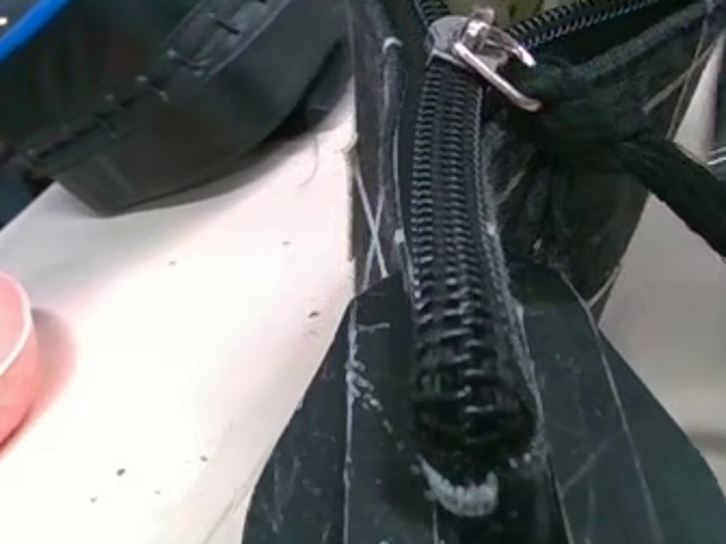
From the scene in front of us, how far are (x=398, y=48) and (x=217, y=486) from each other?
0.172 m

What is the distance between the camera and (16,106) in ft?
1.429

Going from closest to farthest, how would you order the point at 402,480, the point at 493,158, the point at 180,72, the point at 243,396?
the point at 402,480 < the point at 493,158 < the point at 243,396 < the point at 180,72

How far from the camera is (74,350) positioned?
0.369m

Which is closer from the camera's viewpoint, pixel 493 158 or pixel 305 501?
pixel 305 501

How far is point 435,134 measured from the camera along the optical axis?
8.0cm

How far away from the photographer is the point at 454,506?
60 mm

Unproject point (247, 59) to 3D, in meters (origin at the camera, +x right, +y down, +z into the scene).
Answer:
(-0.051, -0.095, 0.387)

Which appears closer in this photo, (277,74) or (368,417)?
(368,417)

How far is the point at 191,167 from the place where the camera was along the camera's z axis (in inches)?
16.58

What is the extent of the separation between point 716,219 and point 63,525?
230 mm

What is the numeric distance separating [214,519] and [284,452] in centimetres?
17.4

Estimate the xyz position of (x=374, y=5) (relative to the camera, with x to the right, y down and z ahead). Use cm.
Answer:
(0.2, -3.5, 11.3)

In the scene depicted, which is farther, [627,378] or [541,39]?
[541,39]

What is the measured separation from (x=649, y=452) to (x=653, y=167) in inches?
1.72

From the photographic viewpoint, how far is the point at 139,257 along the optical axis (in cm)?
41.4

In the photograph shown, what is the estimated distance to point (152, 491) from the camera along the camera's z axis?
259 mm

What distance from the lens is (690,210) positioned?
0.101 meters

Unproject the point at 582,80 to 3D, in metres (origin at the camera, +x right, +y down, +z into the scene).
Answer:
(0.023, -0.020, 0.091)

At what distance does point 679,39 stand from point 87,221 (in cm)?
44.7

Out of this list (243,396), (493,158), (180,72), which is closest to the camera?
(493,158)

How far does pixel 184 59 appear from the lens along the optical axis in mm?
378
